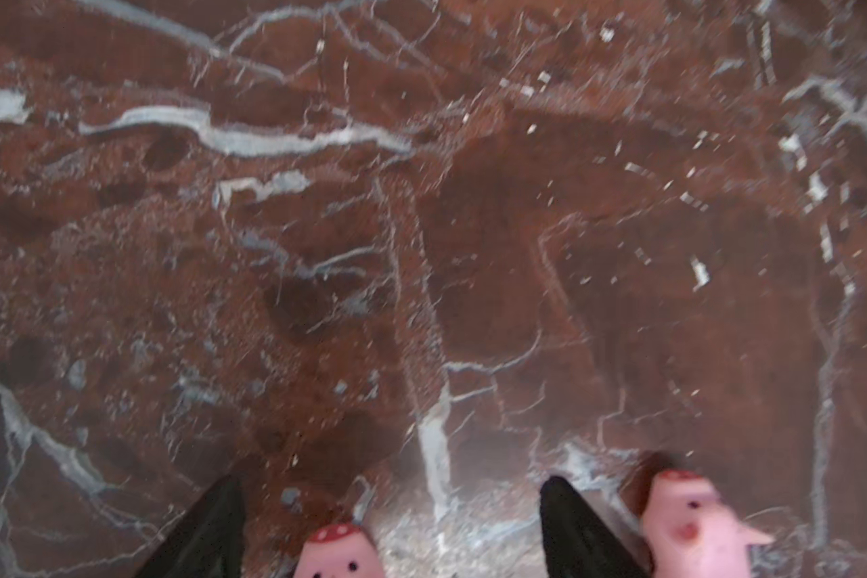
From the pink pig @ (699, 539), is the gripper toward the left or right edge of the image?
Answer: Left
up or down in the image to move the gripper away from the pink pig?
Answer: Up
